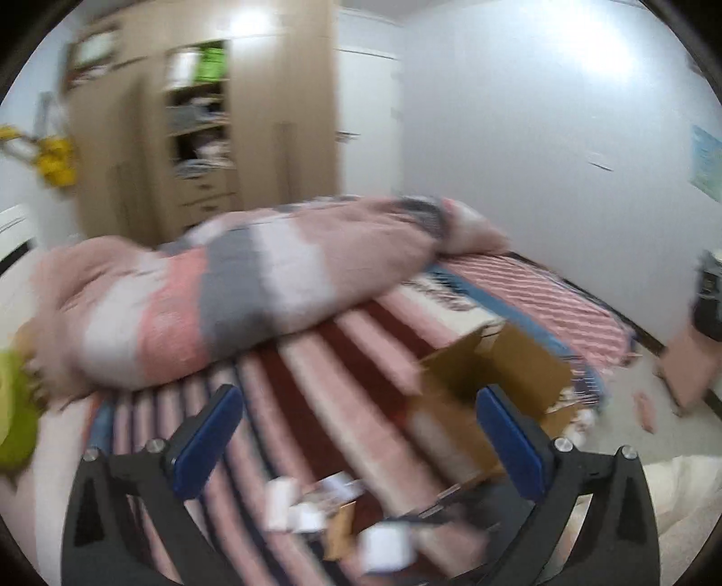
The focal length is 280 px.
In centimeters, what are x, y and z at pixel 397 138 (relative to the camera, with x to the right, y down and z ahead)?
(43.7, -194.1, 277.0)

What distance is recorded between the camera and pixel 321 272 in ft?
2.190

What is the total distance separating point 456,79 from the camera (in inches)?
70.21

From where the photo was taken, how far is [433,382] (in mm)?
307

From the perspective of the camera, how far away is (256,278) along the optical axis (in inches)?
24.29

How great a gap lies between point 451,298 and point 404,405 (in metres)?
0.398

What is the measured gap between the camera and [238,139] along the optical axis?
61.78 inches

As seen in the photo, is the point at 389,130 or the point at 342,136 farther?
the point at 389,130

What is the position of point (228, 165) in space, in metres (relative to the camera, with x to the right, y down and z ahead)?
(-0.962, -1.019, 1.666)

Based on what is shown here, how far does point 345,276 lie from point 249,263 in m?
0.258

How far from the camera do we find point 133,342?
429 mm

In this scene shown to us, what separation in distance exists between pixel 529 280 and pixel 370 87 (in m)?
2.680

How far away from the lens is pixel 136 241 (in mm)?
1487

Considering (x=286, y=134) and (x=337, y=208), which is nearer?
(x=337, y=208)

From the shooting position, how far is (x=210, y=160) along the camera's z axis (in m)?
1.588

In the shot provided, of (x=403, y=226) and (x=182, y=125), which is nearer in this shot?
(x=403, y=226)

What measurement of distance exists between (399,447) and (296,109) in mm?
2174

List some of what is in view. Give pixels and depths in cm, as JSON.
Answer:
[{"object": "open cardboard box", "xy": [492, 375], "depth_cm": 41.0}, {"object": "blurred card", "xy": [336, 488], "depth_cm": 34.1}, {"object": "wardrobe", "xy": [217, 136], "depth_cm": 157.1}]
